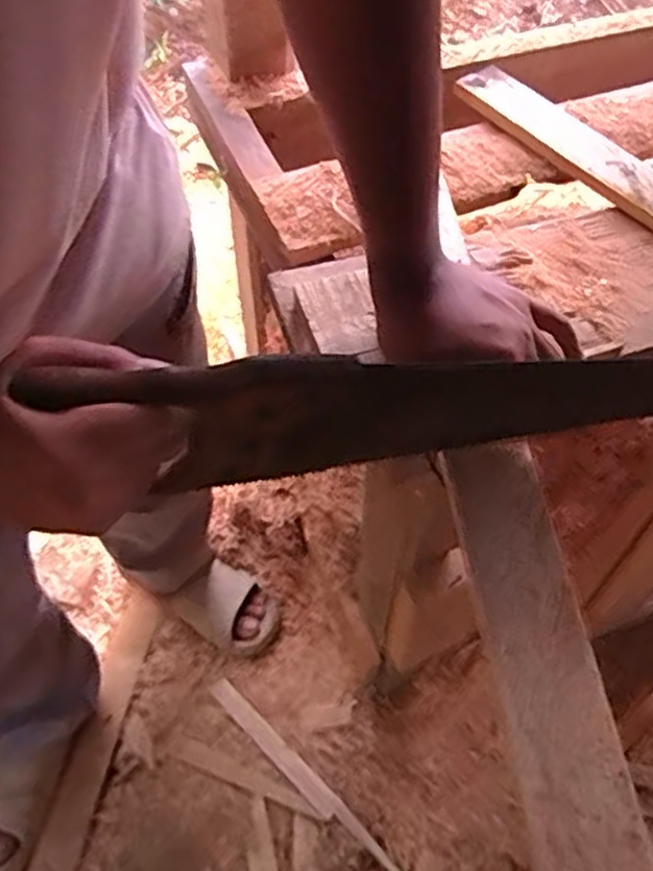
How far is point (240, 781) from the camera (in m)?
1.01
